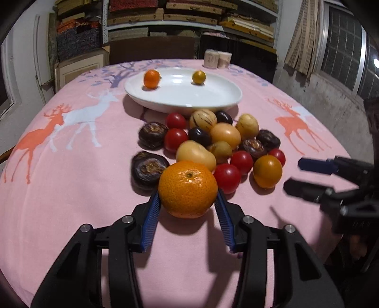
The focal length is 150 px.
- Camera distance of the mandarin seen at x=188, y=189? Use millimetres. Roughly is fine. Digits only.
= 98
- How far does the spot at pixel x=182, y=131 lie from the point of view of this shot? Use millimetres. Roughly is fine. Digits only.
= 179
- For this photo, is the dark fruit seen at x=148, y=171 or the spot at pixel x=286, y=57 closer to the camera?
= dark fruit seen at x=148, y=171
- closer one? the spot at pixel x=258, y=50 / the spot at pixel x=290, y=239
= spot at pixel x=290, y=239
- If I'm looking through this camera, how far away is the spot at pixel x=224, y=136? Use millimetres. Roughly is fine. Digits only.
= 185
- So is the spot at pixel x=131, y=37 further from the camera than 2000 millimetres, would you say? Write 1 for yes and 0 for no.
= 0
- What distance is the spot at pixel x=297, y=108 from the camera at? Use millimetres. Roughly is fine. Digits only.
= 365
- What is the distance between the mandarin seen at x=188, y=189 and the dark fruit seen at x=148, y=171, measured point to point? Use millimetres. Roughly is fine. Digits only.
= 56
